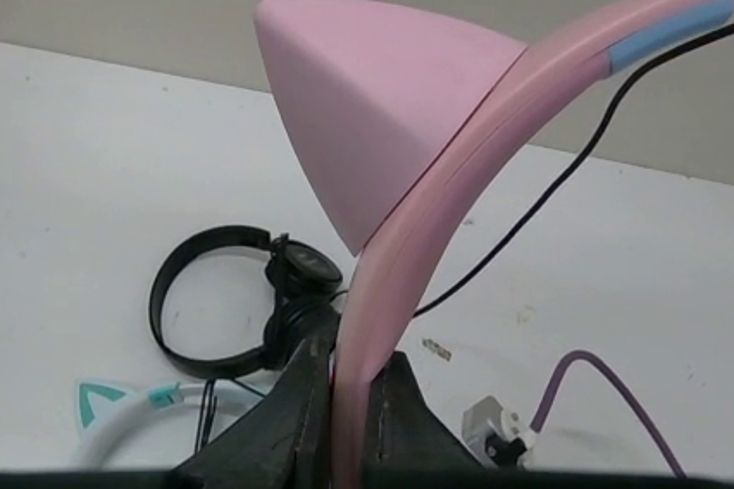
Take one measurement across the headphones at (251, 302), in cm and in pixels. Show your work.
Physical size ≈ 16.1 cm
Edges: (149, 302), (331, 302)
Size in the image = 331 - 149 = 182 px
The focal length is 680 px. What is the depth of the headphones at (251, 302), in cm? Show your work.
Distance from the camera = focal length · physical size / size in the image = 680 · 16.1 / 182 = 60.2 cm
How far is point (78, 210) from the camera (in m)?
0.649
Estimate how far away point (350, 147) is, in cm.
12.1
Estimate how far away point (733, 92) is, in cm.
73.9
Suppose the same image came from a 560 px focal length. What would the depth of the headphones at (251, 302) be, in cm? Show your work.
Distance from the camera = focal length · physical size / size in the image = 560 · 16.1 / 182 = 49.5 cm
